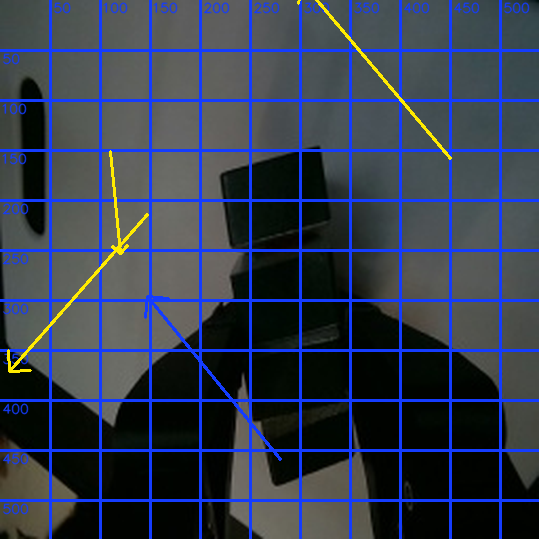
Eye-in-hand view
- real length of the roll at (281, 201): 3 cm
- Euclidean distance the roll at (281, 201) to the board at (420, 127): 8 cm
